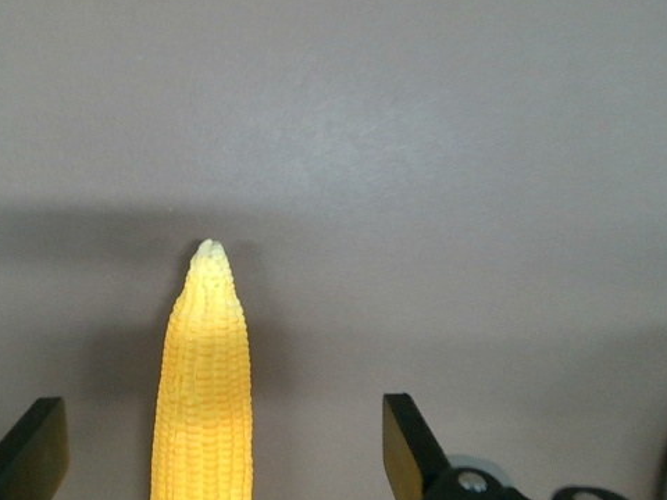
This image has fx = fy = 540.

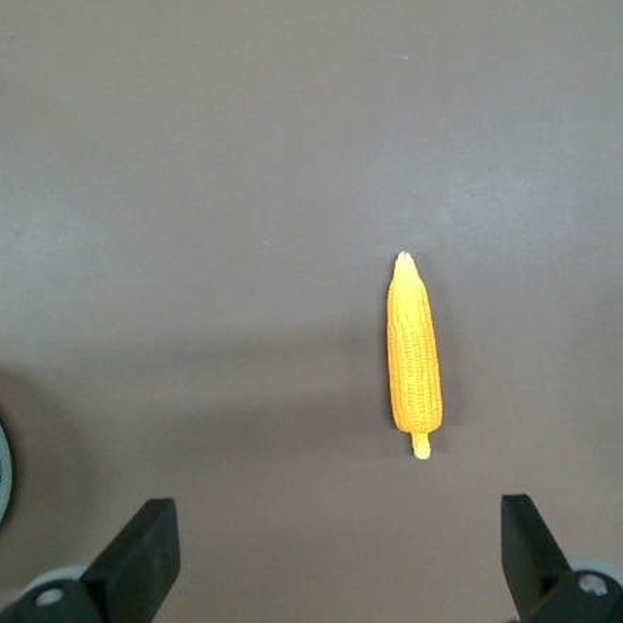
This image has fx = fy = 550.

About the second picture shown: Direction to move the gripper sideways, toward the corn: right.
